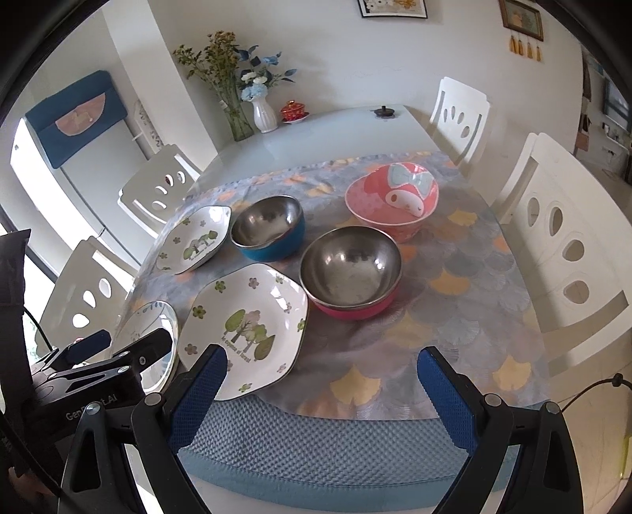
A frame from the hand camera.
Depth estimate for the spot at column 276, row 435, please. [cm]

25.2

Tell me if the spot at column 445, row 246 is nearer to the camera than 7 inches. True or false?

False

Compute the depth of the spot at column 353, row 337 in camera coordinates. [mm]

306

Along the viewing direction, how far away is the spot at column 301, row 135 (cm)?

74.8

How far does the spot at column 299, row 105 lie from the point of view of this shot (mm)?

797

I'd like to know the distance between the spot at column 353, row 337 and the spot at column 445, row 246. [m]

0.211

